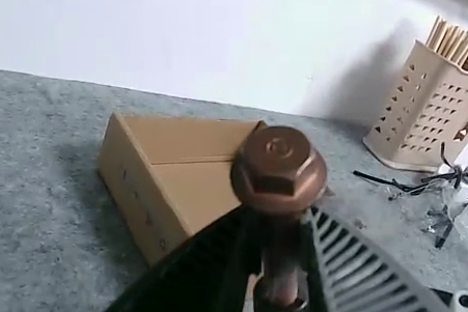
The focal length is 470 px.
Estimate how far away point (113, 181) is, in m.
0.336
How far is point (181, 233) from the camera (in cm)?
26.8
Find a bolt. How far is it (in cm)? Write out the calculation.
Position in the image: (277, 170)
Endpoints: (265, 213), (295, 129)
Apparent size = √((295 − 265)² + (213 − 129)²) = 89 px
Physical size ≈ 2.2 cm
Distance = focal length × physical size / apparent size = 470 × 2.2 / 89 = 11.6 cm
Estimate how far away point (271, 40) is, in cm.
54.6
